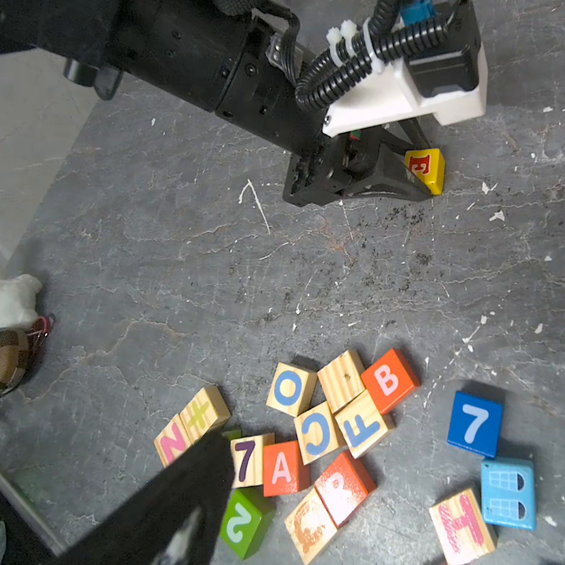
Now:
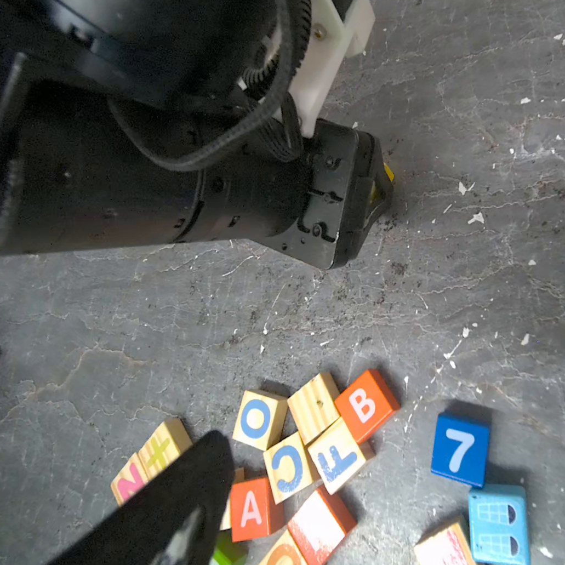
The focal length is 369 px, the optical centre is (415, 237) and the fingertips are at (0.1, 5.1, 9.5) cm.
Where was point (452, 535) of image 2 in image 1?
[465, 500]
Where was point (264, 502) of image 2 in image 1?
[293, 463]
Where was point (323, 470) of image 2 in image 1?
[348, 436]
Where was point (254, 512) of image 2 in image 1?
[284, 470]
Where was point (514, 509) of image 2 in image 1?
[523, 478]
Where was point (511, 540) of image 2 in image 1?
[519, 505]
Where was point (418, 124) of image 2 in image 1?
[446, 128]
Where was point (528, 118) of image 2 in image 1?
[550, 125]
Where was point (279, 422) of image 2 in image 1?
[309, 392]
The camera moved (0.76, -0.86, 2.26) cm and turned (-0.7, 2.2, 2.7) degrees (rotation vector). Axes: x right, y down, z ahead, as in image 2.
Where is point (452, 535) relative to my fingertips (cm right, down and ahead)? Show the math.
Same point in image 1: (465, 500)
Lens distortion: small
Corrected for the turn = (465, 500) rotated by (0.7, -2.2, -2.7) degrees = (462, 490)
Disparity in y = 490 - 535 = -45 px
Pixels from centre = 490 - 237 = 253 px
Depth = (focal length * move down - pixels from centre * move ahead) / disparity = (369 * (-0.86) - 253 * 2.26) / (-45) = (-317.34 - 571.78) / (-45) = -889.12 / (-45) = 19.8 cm
Right of the camera: about 2.0 cm
Down from the camera: about 15.0 cm
Offset = (right, down, depth) - fingertips = (2.0, 15.0, 19.8) - (0.1, 5.1, 9.5) = (1.9, 9.9, 10.3) cm
Between the fingers? no
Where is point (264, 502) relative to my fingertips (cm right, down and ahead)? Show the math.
Same point in image 1: (293, 463)
Lens distortion: small
Corrected for the turn = (293, 463) rotated by (0.7, -2.2, -2.7) degrees = (289, 466)
Disparity in y = 466 - 502 = -36 px
Pixels from centre = 466 - 237 = 229 px
Depth = (focal length * move down - pixels from centre * move ahead) / disparity = (369 * (-0.86) - 229 * 2.26) / (-36) = (-317.34 - 517.54) / (-36) = -834.88 / (-36) = 23.2 cm
Right of the camera: about -9.5 cm
Down from the camera: about 15.6 cm
Offset = (right, down, depth) - fingertips = (-9.5, 15.6, 23.2) - (0.1, 5.1, 9.5) = (-9.6, 10.5, 13.7) cm
Between the fingers? no
